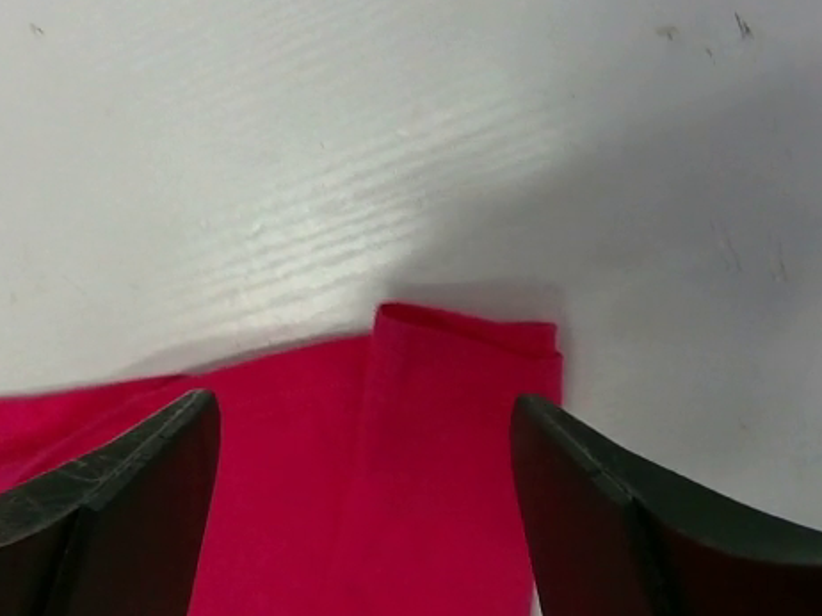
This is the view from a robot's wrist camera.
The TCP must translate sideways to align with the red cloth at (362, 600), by 0.2 centimeters right.
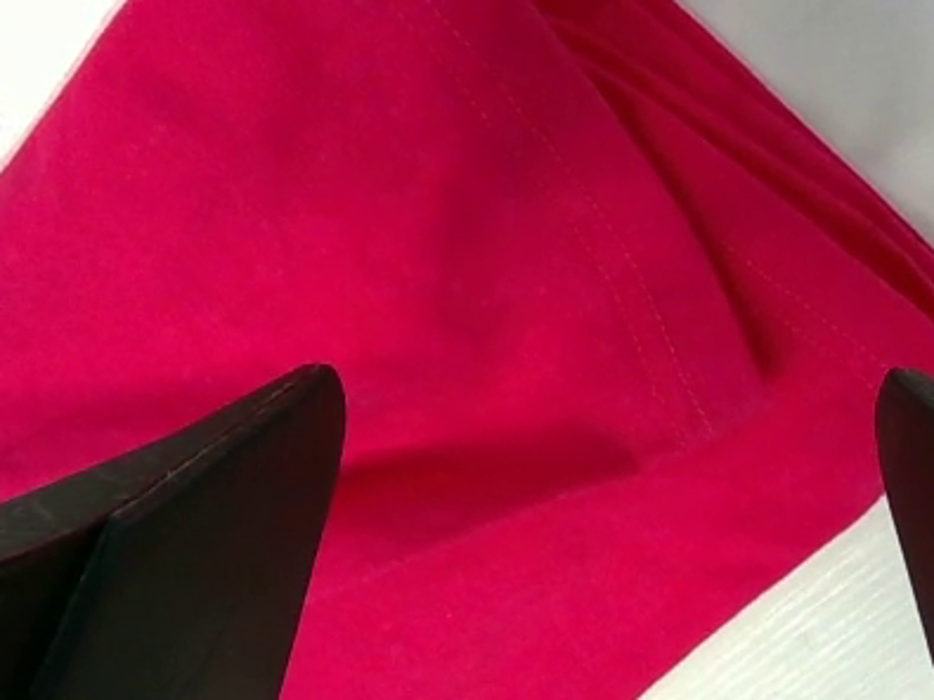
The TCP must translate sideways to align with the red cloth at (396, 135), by 3.7 centimeters left.
